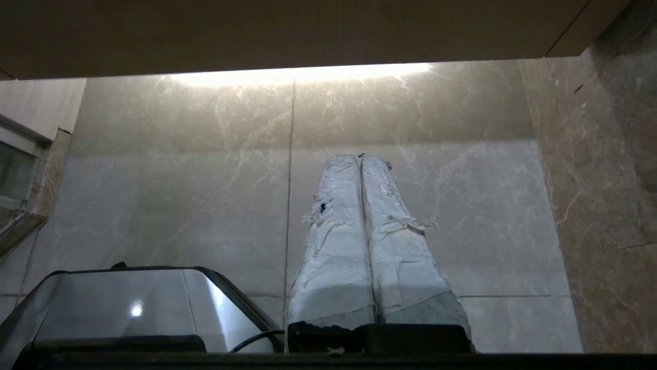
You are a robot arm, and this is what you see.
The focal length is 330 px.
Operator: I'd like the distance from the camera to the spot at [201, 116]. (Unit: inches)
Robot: 29.4
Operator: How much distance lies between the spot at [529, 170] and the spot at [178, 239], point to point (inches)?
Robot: 28.8
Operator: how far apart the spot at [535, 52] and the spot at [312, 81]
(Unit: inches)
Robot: 17.4
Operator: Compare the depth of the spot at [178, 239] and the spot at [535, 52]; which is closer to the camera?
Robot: spot at [535, 52]
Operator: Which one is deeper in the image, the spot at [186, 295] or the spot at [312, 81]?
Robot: spot at [312, 81]
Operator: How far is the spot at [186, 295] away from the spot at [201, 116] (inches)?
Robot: 17.4
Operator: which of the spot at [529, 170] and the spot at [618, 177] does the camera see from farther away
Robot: spot at [529, 170]
